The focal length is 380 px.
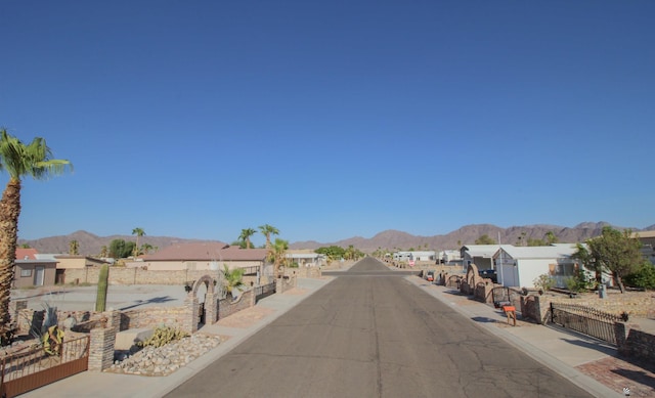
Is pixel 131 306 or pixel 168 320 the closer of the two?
pixel 168 320

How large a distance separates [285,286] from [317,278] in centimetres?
1805

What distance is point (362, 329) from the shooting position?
17.2m

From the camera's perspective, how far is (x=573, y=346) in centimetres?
1358

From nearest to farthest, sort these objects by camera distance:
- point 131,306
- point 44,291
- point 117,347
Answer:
point 117,347, point 131,306, point 44,291

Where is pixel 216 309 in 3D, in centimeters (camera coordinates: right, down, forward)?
(-561, 558, 1941)

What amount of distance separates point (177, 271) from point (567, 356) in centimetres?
4205

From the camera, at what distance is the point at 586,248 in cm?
3225

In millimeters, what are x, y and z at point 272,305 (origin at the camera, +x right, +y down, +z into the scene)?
(-3739, 7267, 26234)

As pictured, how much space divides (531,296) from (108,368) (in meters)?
18.3

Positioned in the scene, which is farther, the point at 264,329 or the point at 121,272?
the point at 121,272

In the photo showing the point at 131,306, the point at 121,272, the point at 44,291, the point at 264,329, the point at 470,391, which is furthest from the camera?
the point at 121,272

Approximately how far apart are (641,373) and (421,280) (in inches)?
1541

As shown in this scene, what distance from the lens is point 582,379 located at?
10.2m

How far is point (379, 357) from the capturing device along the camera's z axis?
1252cm

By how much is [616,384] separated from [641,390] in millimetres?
580

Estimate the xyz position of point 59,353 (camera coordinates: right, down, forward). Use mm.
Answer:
(-8310, 4798, 11930)

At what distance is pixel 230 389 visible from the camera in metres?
9.74

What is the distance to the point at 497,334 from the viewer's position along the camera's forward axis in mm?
16250

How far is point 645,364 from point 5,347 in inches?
840

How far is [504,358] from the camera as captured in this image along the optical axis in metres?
12.4

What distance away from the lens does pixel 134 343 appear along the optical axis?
1478 cm

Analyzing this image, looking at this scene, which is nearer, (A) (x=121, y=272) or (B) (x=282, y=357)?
(B) (x=282, y=357)
